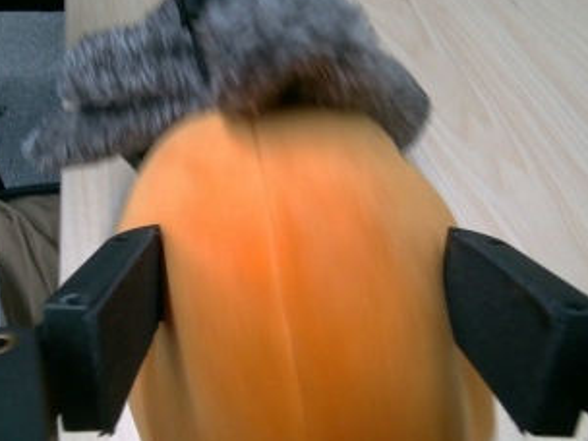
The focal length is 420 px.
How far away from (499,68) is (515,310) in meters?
0.276

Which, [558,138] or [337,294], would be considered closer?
[337,294]

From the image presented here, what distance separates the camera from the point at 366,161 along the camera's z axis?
0.098 metres

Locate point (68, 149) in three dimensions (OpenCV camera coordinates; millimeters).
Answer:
(-77, -24, 136)

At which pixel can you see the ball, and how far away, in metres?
(294, 279), 0.083 metres

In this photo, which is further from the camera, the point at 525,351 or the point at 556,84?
the point at 556,84

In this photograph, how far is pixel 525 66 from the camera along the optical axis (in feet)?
0.998

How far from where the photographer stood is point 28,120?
3.695ft

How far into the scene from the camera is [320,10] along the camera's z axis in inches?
3.95

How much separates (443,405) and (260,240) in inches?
1.94

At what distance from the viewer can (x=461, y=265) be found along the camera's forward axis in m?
0.092

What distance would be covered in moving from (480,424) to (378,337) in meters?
0.036

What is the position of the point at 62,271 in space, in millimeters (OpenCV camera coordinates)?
(-115, 26, 199)

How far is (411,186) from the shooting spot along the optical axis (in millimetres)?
103

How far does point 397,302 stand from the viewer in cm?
8.7

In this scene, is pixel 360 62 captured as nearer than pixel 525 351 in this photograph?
No

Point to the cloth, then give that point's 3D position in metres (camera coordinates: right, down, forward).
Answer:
(236, 55), at (-0.013, -0.036, 0.091)

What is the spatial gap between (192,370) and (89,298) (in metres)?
0.029

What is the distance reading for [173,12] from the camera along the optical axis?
0.130 metres
